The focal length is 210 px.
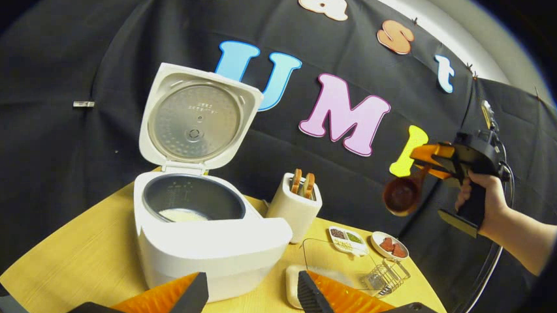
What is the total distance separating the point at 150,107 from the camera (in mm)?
319

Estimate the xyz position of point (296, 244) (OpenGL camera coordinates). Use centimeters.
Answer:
(5.9, -28.4, -55.1)

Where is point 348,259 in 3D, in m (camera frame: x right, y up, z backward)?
(0.231, -0.352, -0.554)

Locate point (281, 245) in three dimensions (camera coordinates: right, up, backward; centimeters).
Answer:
(0.6, -13.6, -26.0)

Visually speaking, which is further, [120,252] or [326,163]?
[326,163]

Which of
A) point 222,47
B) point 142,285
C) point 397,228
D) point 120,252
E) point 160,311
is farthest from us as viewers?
point 397,228

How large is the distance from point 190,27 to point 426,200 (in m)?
1.371

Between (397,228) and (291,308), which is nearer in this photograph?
(291,308)

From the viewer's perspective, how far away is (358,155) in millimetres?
806

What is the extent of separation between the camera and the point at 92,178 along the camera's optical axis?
2.006 feet

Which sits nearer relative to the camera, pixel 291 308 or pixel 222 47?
pixel 291 308

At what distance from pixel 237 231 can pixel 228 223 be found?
0.055 feet

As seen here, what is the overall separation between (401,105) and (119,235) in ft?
3.623

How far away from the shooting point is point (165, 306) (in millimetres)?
72

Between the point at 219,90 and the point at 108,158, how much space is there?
643 millimetres

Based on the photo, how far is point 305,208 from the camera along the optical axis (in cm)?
51.9

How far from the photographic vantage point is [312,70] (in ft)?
2.442

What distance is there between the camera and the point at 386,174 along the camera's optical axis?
2.701 ft

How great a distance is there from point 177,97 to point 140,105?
1.551 feet

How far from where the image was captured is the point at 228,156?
1.557 feet

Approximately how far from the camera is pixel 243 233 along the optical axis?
244 mm

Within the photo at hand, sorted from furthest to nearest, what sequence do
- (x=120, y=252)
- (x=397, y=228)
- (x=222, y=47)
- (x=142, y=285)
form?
(x=397, y=228)
(x=222, y=47)
(x=120, y=252)
(x=142, y=285)

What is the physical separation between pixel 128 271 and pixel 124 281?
0.027 meters
